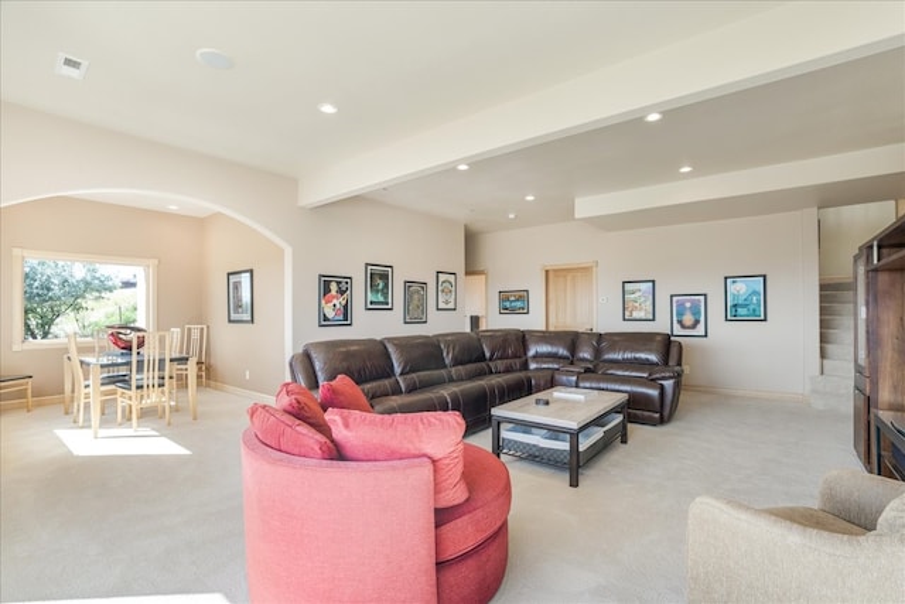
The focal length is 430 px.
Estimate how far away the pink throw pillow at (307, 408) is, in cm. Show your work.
Edges: (275, 397), (331, 432)
Real size ≈ 29.1 cm
Size in pixels = √((331 - 275)² + (432 - 397)²) = 66 px
Depth = focal length × real size / size in pixels = 430 × 29.1 / 66 = 189.6 cm
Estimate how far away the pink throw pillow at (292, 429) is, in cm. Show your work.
Edges: (247, 411), (338, 459)
Real size ≈ 39.1 cm
Size in pixels = √((338 - 247)² + (459 - 411)²) = 103 px
Depth = focal length × real size / size in pixels = 430 × 39.1 / 103 = 163.2 cm
